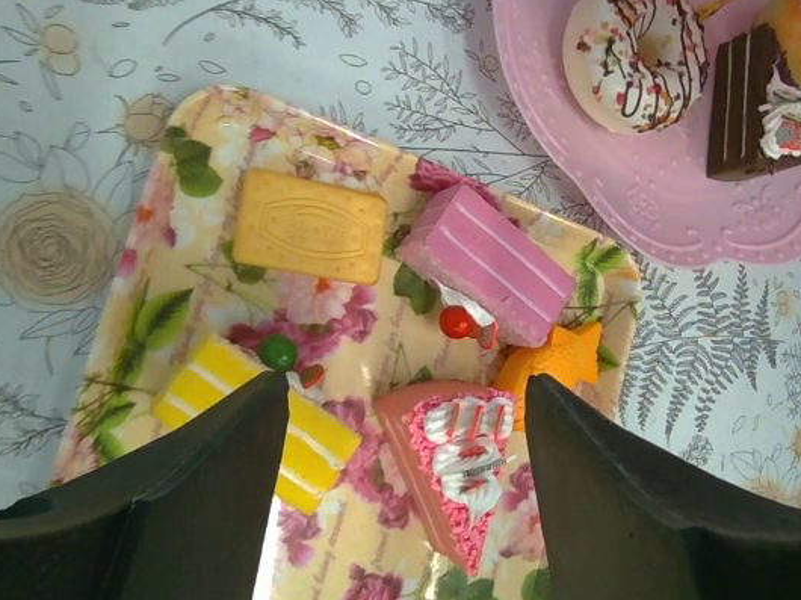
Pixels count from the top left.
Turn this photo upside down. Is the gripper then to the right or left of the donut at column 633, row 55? right
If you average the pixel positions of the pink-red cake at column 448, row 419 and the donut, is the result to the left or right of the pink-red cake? right
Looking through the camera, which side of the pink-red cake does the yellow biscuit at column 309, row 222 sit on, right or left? left
